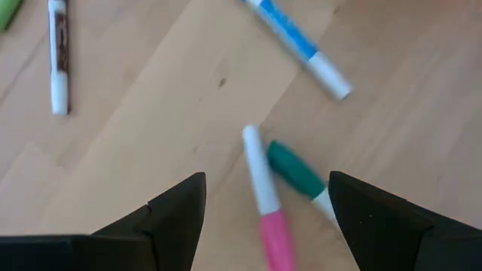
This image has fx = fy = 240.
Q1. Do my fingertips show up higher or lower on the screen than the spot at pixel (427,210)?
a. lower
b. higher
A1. b

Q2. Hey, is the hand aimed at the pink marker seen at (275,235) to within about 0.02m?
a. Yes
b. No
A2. b

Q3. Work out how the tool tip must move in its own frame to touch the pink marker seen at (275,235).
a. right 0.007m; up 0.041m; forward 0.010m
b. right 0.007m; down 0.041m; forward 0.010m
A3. b

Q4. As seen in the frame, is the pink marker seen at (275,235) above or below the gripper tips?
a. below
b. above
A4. a

